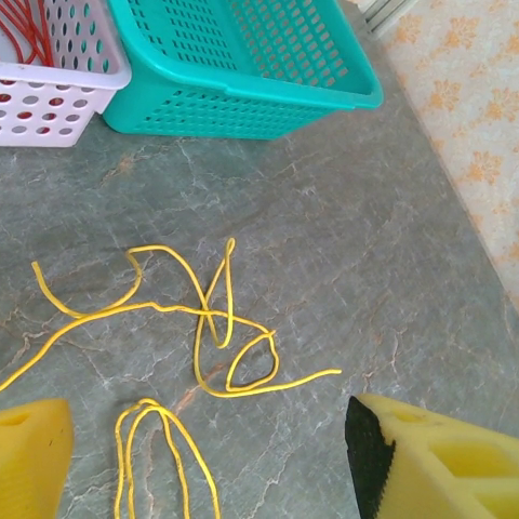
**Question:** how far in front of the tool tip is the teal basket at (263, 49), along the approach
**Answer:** Approx. 0.433 meters

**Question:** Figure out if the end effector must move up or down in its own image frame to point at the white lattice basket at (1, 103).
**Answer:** Up

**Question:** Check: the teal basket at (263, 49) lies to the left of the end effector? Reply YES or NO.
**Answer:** NO

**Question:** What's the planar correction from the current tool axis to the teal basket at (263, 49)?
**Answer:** Right: 0.058 meters, up: 0.078 meters

